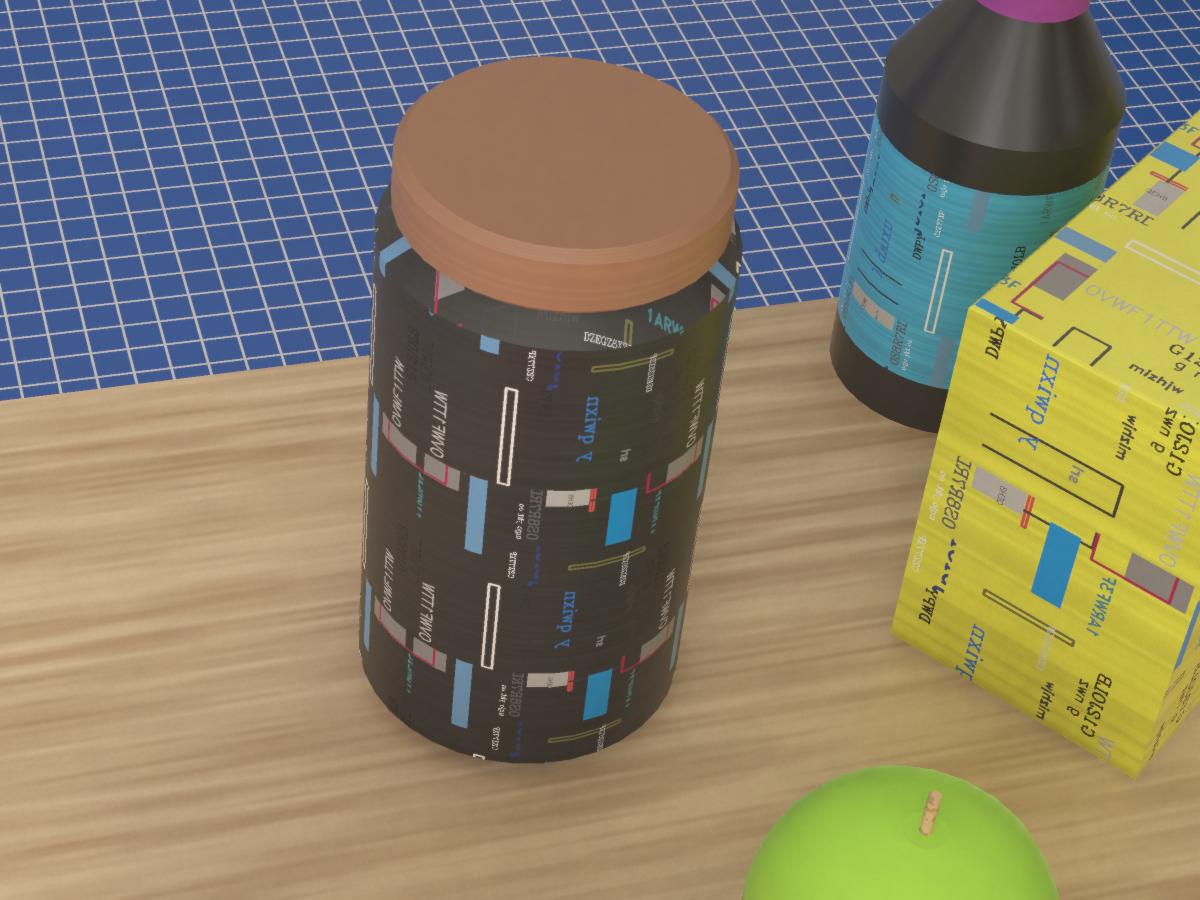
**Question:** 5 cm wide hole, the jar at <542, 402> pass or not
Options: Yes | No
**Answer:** No

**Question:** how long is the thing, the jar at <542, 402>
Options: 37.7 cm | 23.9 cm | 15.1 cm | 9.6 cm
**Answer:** 15.1 cm

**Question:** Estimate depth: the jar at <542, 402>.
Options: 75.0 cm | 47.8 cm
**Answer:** 47.8 cm

